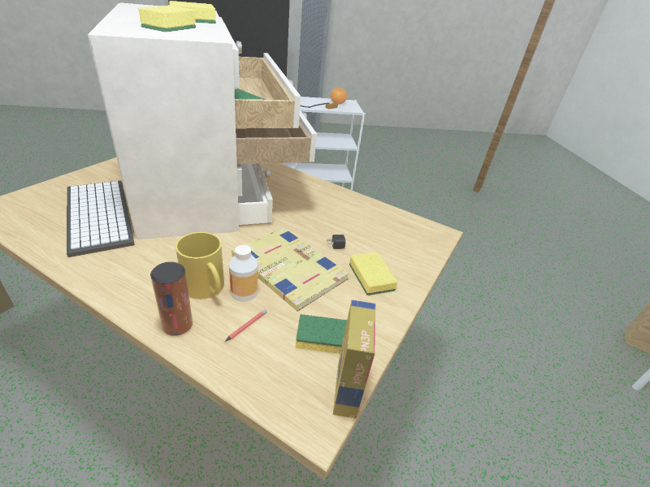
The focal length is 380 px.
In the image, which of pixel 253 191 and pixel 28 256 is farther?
pixel 253 191

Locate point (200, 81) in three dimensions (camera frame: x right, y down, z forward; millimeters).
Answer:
(-236, -307, 724)

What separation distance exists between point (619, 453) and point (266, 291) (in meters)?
1.473

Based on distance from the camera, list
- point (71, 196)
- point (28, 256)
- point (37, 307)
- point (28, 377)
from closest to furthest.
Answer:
1. point (28, 256)
2. point (71, 196)
3. point (28, 377)
4. point (37, 307)

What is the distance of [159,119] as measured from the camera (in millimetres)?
744

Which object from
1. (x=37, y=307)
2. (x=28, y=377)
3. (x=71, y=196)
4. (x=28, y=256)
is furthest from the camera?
(x=37, y=307)

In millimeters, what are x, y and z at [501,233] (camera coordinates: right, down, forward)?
(1157, -67, 2500)

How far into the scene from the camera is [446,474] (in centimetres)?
125.6

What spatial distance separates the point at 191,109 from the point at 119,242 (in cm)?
34.2

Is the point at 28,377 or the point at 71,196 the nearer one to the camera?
the point at 71,196

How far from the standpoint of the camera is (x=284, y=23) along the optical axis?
1936 millimetres

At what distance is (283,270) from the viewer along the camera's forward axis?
0.828 metres

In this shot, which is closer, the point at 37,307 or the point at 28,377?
the point at 28,377

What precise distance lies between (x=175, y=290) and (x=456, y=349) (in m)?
1.398

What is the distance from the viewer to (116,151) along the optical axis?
2.495ft

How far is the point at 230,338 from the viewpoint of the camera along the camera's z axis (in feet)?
2.239

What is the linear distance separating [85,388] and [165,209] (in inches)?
36.30

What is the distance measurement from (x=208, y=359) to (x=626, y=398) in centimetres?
176.1

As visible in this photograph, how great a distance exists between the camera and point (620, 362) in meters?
1.721

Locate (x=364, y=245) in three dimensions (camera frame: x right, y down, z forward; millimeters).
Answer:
(99, 5, 961)

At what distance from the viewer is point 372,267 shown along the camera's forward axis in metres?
0.850

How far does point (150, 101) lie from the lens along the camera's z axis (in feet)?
2.361

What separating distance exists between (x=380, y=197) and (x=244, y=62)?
174.3 centimetres
